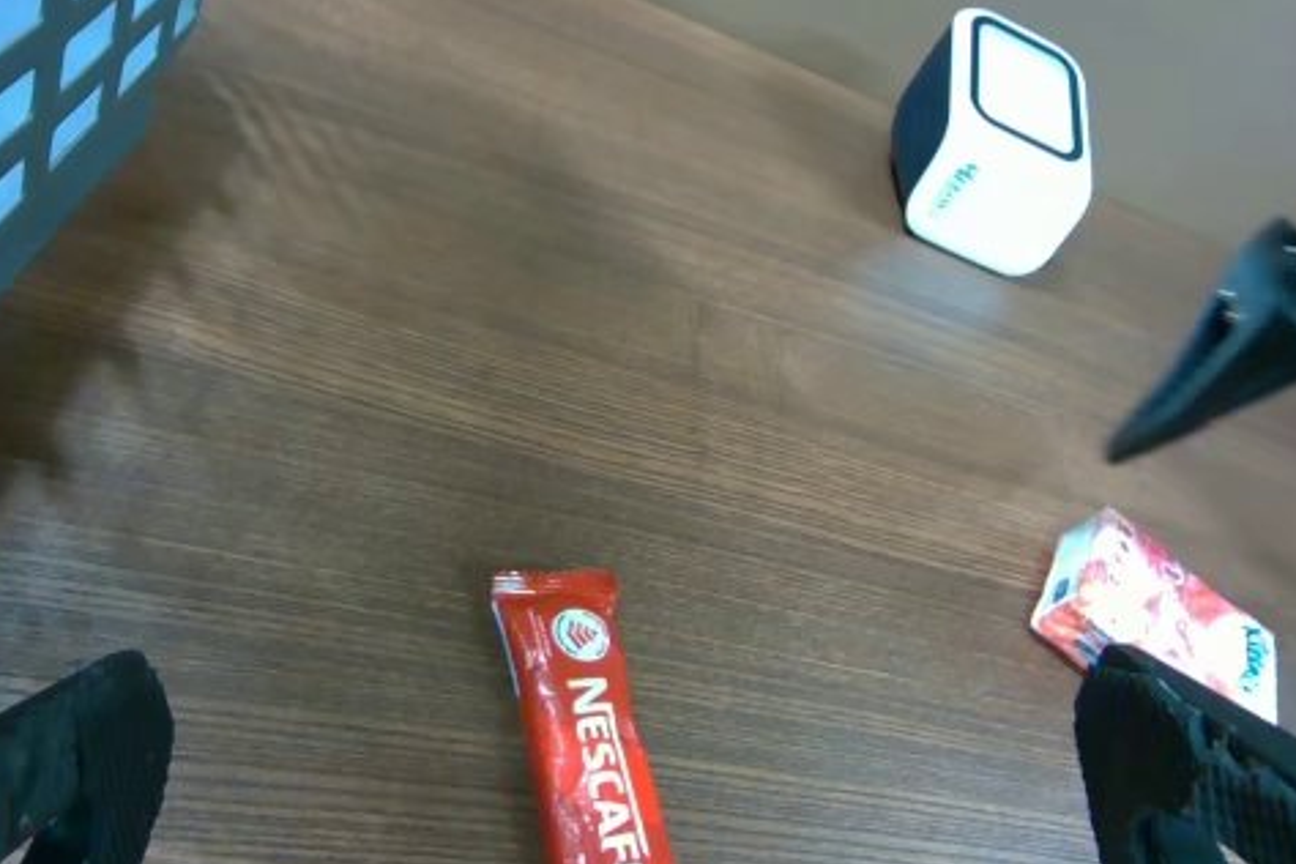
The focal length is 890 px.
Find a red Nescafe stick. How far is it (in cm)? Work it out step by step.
Pixel: (605, 816)
Endpoints: (528, 735), (630, 714)
Span in the image = √((630 - 528)² + (735 - 714)²) = 104 px
Real span ≈ 2.4 cm
Depth = focal length · real span / span in the image = 890 · 2.4 / 104 = 20.5 cm
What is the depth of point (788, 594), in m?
0.27
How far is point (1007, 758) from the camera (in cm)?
26.2
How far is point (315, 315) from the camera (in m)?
0.27
